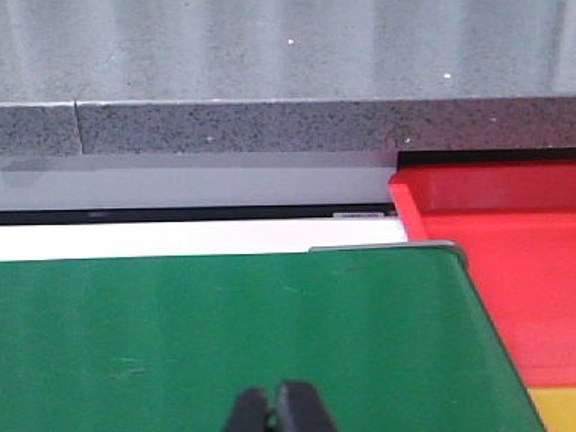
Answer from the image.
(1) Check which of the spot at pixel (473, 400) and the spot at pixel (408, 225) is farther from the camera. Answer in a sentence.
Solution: The spot at pixel (408, 225), it's more distant.
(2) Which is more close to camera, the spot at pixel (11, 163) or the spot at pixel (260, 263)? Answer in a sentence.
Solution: The spot at pixel (260, 263) is nearer.
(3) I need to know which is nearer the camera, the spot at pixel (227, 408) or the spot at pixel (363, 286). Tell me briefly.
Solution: The spot at pixel (227, 408), by the look of it.
